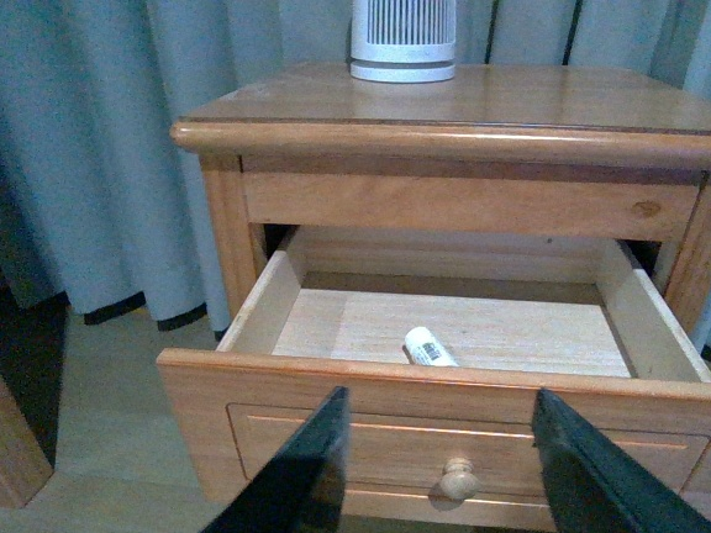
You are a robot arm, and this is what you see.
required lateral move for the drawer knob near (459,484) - right
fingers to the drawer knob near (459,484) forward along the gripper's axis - 0.134 m
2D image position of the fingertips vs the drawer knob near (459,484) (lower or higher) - higher
